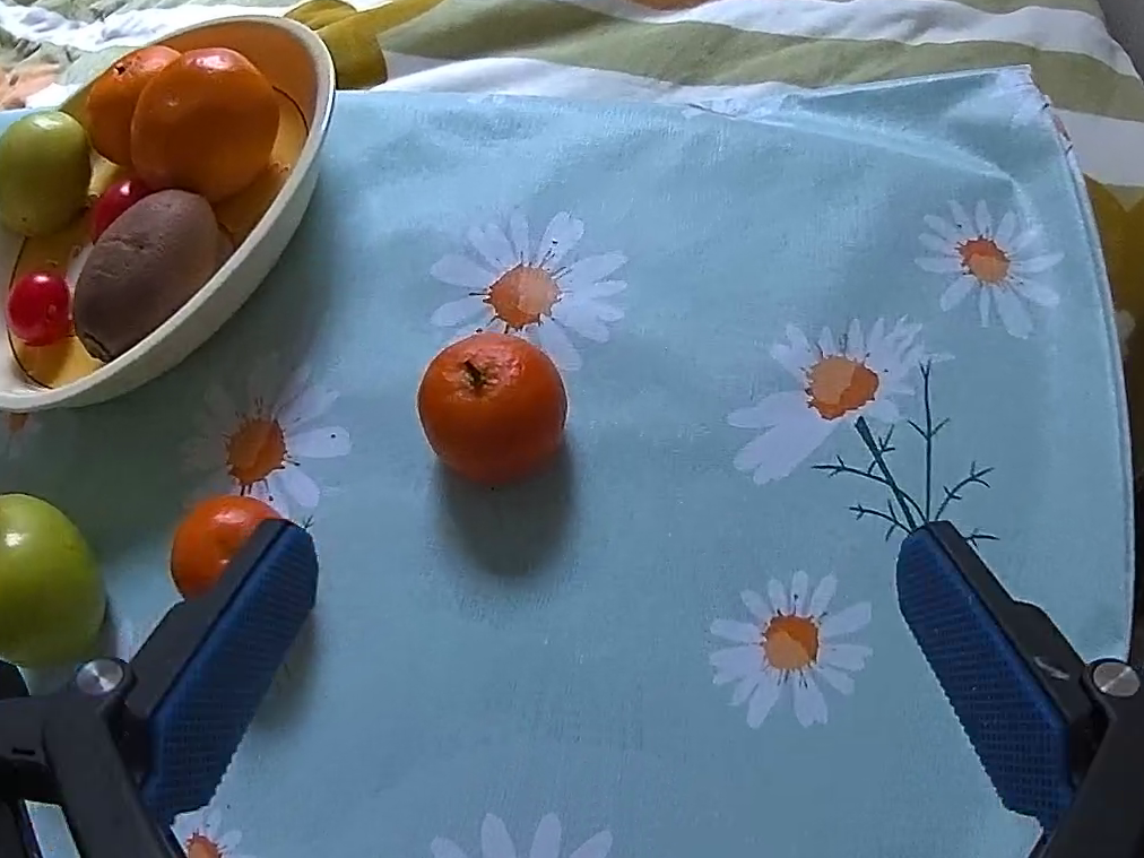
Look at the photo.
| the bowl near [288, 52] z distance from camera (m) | 0.253 |
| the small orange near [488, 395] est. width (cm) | 3.7 |
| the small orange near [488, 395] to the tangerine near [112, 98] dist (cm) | 21.7 |
